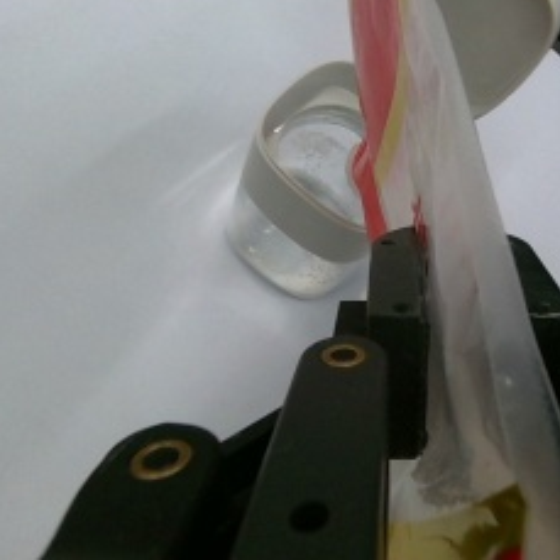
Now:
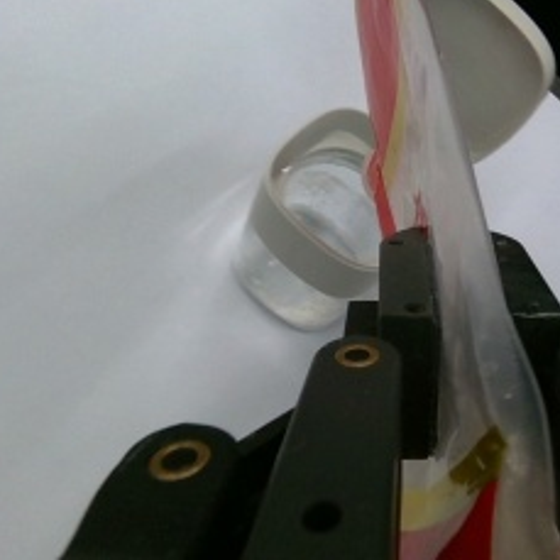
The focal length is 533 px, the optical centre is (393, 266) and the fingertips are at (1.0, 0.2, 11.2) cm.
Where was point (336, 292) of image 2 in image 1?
[335, 257]
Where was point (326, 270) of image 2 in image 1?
[325, 234]
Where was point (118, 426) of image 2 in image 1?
[120, 410]
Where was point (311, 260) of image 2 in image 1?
[309, 224]
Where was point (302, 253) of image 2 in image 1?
[299, 216]
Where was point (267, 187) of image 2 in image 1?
[260, 148]
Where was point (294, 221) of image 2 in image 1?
[290, 183]
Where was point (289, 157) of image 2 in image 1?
[281, 116]
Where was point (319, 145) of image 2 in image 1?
[312, 102]
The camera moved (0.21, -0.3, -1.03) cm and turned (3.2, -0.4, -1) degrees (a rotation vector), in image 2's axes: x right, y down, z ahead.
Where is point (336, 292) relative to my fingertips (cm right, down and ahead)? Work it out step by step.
Match in image 1: (335, 257)
Lens distortion: small
With the camera's turn undone = (335, 257) rotated by (-3.2, 0.4, 1) degrees = (339, 286)
Parallax in y = 286 - 292 = -6 px, too small to triangulate
Depth by eye: about 24.8 cm
Right of the camera = (x - centre x) * depth / focal length = (336 - 393) * 24.8 / 533 = -2.7 cm
Down from the camera = (y - centre y) * depth / focal length = (292 - 266) * 24.8 / 533 = 1.2 cm
Offset = (right, down, depth) - fingertips = (-2.7, 1.2, 24.8) - (1.0, 0.2, 11.2) = (-3.7, 1.0, 13.6) cm
Would closing now pinch that exact spot? no
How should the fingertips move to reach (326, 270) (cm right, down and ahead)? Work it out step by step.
Match in image 1: (325, 234)
Lens distortion: small
With the camera's turn undone = (325, 234) rotated by (-3.2, 0.4, 1) degrees = (329, 263)
Parallax in y = 263 - 270 = -7 px, too small to triangulate
Depth by eye: about 23.3 cm
Right of the camera = (x - centre x) * depth / focal length = (326 - 393) * 23.3 / 533 = -2.9 cm
Down from the camera = (y - centre y) * depth / focal length = (270 - 266) * 23.3 / 533 = 0.2 cm
Offset = (right, down, depth) - fingertips = (-2.9, 0.2, 23.3) - (1.0, 0.2, 11.2) = (-3.9, 0.0, 12.1) cm
Would closing now pinch that exact spot? no
